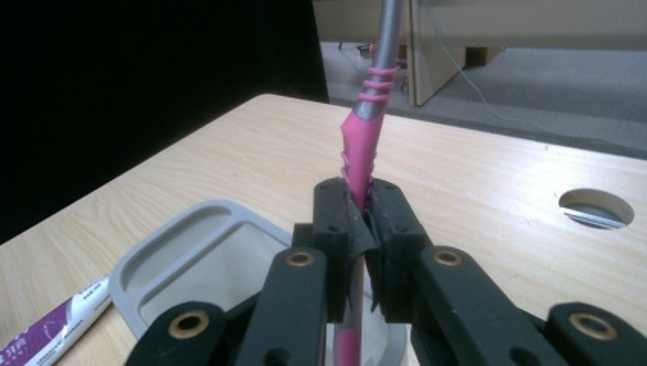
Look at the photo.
**What's the straight distance from the toothbrush @ (363, 138) over to the grey holder @ (164, 252)?
a: 28 centimeters b: 5 centimeters c: 8 centimeters d: 15 centimeters**
d

**What's the straight distance from pixel (113, 95) over to pixel (188, 174)?
a: 70 centimeters b: 48 centimeters c: 103 centimeters d: 32 centimeters**
b

**What's the straight distance from pixel (464, 86) over to pixel (66, 144)?
a: 173 centimeters b: 274 centimeters**
a

**What's the straight distance from pixel (261, 174) over to pixel (524, 31)?
a: 228 centimeters b: 747 centimeters c: 126 centimeters d: 413 centimeters**
c

**What's the depth to the grey holder @ (164, 252)?
a: 12 centimeters b: 5 centimeters c: 19 centimeters d: 7 centimeters**
c

**Estimate depth: pixel (66, 144).
a: 47 centimeters b: 72 centimeters**
b

**Hey, which is nearer the camera, pixel (113, 95) or the toothbrush @ (363, 138)?
a: the toothbrush @ (363, 138) b: pixel (113, 95)**
a

